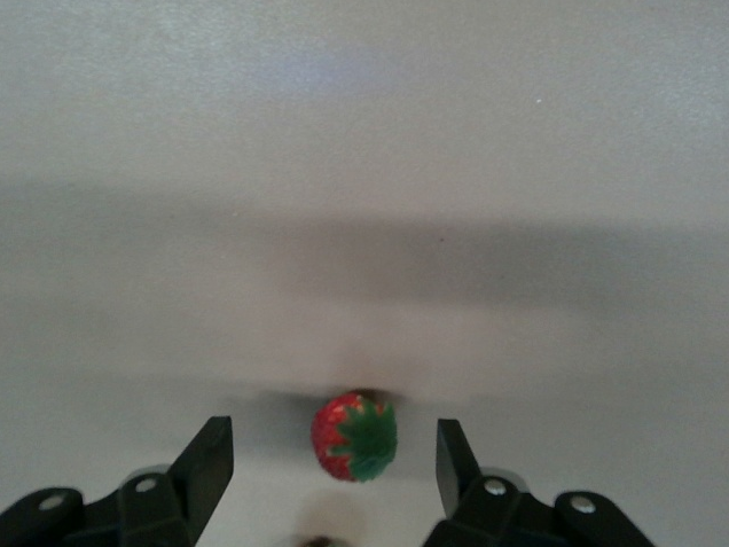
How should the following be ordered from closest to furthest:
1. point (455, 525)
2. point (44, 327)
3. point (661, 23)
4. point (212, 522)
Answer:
point (455, 525) < point (661, 23) < point (44, 327) < point (212, 522)

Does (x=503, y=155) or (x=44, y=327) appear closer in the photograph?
(x=503, y=155)

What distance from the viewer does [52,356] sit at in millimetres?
177

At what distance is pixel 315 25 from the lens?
142 mm

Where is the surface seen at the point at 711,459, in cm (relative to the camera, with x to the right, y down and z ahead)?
(14.5, 7.8, 18.2)

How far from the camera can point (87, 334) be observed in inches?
6.85

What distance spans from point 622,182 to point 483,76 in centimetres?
6.2

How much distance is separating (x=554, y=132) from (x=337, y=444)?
0.434 ft

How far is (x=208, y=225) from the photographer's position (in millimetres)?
161

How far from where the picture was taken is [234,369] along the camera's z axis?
177mm

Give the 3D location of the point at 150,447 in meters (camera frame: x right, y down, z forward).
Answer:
(-0.091, 0.074, 0.188)

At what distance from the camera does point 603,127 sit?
149mm

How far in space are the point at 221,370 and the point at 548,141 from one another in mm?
149

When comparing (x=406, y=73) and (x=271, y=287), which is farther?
(x=271, y=287)

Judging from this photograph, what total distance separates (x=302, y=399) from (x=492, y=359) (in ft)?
0.254

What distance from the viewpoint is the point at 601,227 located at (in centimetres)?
15.8

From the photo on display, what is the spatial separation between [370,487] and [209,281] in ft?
0.364

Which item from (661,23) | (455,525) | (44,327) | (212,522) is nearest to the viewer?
(455,525)

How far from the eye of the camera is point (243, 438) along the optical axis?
18.5 cm

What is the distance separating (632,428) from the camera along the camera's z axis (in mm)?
180

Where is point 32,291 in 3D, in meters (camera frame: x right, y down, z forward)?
(-0.127, 0.007, 0.170)

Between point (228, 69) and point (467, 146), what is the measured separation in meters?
0.084

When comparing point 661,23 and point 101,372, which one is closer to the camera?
point 661,23
